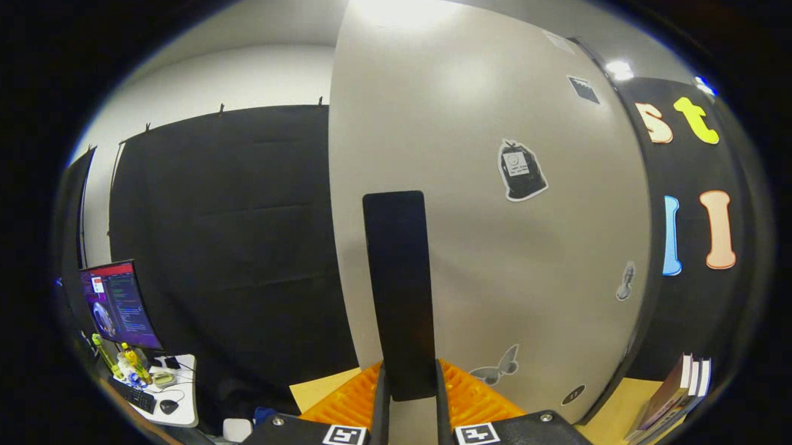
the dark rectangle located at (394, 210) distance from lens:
11.5 cm.
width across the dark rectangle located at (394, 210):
2.9 cm.
